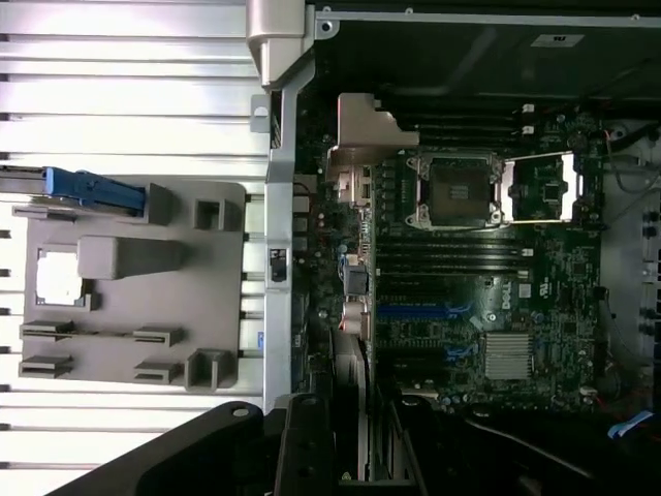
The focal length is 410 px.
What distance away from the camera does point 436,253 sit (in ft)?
1.287

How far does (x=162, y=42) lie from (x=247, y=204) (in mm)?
186

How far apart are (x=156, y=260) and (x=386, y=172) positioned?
8.79 inches

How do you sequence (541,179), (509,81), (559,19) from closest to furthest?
1. (559,19)
2. (509,81)
3. (541,179)

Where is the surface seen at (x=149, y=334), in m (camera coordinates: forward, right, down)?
(0.384, -0.171, 0.077)

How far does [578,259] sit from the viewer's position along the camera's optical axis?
39.4cm

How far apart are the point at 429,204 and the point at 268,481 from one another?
329 millimetres

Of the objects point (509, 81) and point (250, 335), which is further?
point (250, 335)

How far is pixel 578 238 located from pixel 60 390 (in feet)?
1.784

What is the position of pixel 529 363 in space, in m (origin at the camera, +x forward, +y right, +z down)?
(0.392, 0.194, 0.107)

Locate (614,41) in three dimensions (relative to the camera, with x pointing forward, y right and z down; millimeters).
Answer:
(281, 199, -147)

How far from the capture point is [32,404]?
41.5 cm

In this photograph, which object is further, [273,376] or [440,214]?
[440,214]

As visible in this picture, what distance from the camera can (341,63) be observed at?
328 millimetres

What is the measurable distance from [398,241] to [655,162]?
27.5 cm

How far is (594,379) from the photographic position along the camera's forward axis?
15.59 inches

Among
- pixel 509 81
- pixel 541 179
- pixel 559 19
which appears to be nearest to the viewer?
pixel 559 19

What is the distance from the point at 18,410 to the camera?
415 millimetres

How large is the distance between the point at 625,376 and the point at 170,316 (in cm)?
45.3

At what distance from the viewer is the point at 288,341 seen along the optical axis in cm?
24.5

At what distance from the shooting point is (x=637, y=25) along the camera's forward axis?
24.6cm

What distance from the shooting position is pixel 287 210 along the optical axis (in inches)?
9.60

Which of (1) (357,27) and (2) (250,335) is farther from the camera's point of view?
(2) (250,335)
